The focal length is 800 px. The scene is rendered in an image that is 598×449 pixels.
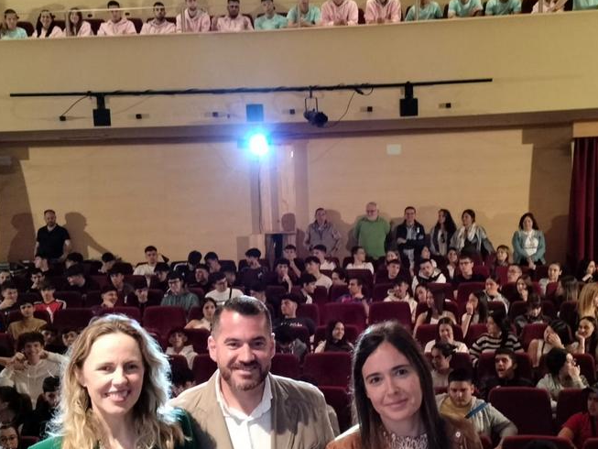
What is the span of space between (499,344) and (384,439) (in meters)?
4.71

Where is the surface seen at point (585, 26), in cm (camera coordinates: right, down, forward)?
(326, -224, 924)

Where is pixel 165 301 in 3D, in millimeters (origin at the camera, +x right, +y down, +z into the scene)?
(-1345, 774, 8007)

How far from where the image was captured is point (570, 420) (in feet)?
15.2

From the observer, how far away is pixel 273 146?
1106 centimetres

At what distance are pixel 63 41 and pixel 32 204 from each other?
2.59 m

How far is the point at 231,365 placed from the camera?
1.94 m

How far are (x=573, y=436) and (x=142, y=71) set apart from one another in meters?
7.13

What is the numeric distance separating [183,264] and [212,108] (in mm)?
1950

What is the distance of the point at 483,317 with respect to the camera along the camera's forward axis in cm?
698

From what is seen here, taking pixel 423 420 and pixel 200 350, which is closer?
pixel 423 420

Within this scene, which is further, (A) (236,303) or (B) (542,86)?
(B) (542,86)

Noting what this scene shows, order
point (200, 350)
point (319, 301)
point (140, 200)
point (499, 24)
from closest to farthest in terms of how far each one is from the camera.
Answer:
point (200, 350) < point (319, 301) < point (499, 24) < point (140, 200)

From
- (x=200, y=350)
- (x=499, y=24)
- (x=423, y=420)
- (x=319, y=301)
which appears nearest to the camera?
(x=423, y=420)

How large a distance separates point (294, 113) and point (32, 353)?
504 centimetres

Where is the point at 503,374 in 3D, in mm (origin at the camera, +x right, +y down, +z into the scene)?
(1383, 1014, 5308)

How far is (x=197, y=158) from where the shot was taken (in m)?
11.3

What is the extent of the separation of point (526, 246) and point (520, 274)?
4.95ft

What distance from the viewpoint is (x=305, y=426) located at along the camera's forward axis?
202 centimetres

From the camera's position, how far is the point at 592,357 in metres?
5.79

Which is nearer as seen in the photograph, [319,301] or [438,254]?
[319,301]

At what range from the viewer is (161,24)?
410 inches

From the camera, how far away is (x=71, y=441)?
180 cm
